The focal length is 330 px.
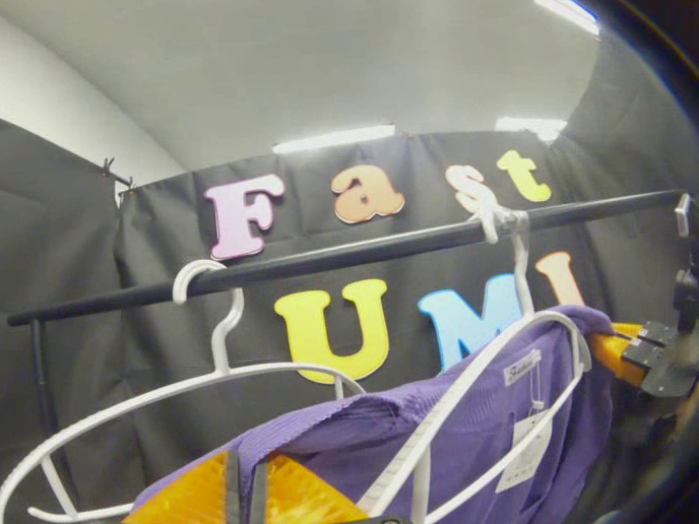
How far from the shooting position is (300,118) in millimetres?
2585

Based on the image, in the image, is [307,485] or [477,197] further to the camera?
[477,197]

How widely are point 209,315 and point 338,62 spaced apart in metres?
2.208

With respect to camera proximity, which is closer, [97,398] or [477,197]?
[97,398]

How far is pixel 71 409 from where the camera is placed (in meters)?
0.521

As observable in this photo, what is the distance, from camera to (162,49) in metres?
1.435

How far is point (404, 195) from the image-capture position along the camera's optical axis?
1136mm

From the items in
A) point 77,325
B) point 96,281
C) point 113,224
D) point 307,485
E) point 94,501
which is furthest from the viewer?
point 113,224

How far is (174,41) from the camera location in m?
1.412

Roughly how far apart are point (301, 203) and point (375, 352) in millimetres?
612

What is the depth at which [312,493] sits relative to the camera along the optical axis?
0.086 meters

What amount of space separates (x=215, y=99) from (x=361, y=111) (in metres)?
1.236

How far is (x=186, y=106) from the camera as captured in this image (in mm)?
2062

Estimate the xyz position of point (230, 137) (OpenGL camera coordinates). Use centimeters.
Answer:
(-99.0, 130.6, -260.8)

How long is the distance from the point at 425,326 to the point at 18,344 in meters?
1.083

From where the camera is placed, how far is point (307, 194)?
112.2cm

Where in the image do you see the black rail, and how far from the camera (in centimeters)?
[356,252], 22.4 centimeters

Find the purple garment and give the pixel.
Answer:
[480, 440]

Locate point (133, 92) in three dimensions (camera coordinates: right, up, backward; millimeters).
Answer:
(-1433, 1500, -1708)
